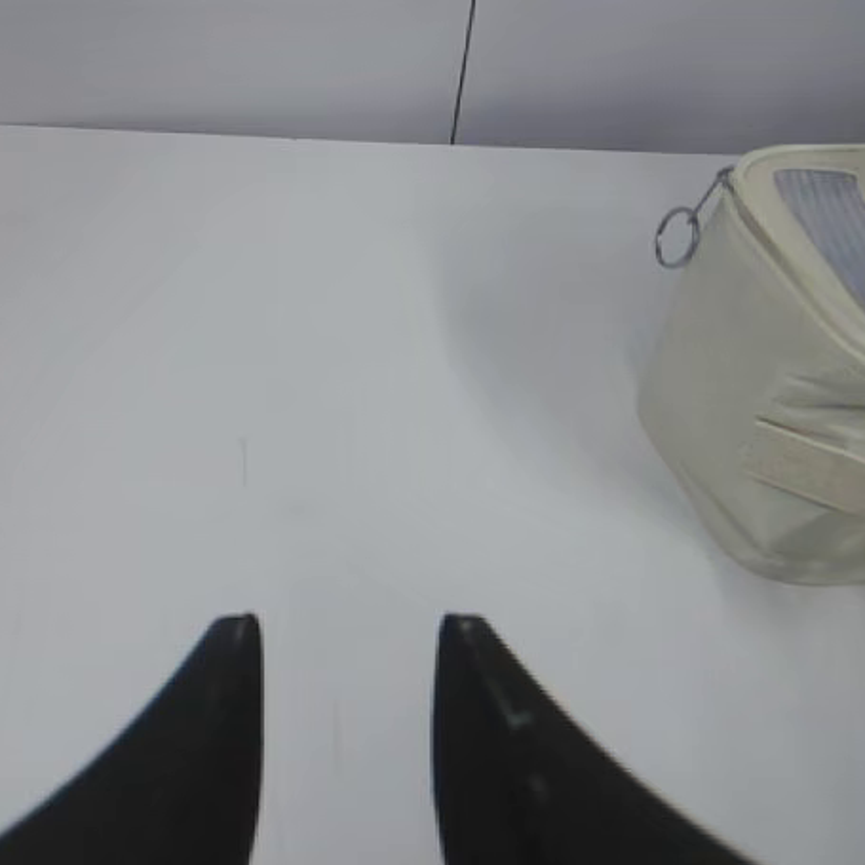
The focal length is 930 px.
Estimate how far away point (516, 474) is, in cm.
46.7
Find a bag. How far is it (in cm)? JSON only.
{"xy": [803, 400], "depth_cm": 36.4}
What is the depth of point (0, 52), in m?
0.669
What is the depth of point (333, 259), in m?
0.588
